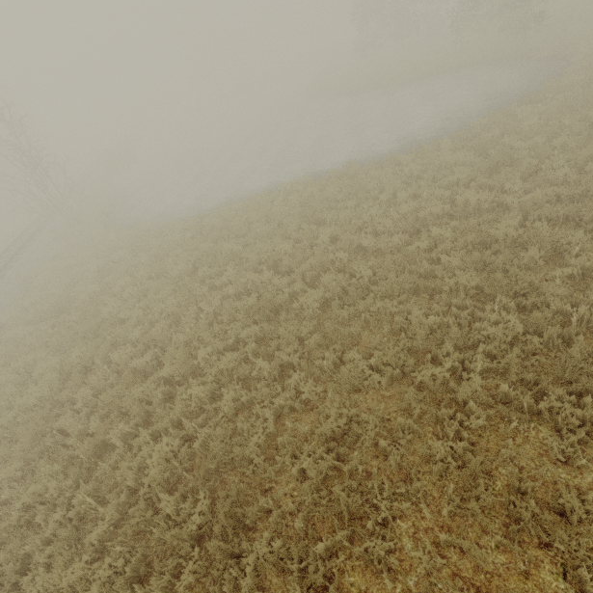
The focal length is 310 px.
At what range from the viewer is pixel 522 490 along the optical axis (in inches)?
157

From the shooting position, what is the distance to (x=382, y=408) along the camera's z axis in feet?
16.9

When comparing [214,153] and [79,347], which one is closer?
[79,347]

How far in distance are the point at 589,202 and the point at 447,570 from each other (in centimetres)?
825

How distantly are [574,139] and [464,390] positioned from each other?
8.99 m

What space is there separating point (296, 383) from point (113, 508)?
3.79 meters

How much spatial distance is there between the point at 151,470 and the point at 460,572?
4.74 m

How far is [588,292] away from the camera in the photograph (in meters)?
5.68

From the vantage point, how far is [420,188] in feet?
33.0

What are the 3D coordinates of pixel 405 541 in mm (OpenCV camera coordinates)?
(1428, 3221, 4045)

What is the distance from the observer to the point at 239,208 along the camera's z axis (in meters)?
14.8

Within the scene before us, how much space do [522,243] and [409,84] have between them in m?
21.1

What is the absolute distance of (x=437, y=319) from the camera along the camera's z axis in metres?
6.19

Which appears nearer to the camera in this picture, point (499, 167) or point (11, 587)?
point (11, 587)

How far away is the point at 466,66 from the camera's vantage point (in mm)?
21398

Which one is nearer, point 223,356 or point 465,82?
point 223,356

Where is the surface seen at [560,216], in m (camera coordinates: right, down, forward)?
(6.31, -1.91, 7.47)

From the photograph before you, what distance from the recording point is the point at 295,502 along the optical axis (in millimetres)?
4766

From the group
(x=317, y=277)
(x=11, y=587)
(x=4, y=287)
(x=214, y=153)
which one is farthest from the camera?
(x=214, y=153)

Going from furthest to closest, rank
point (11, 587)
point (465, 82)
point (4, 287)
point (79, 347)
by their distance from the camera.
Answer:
point (465, 82)
point (4, 287)
point (79, 347)
point (11, 587)

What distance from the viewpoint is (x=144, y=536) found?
5.07 m

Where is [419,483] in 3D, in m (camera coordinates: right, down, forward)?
(1.66, 2.52, 4.16)
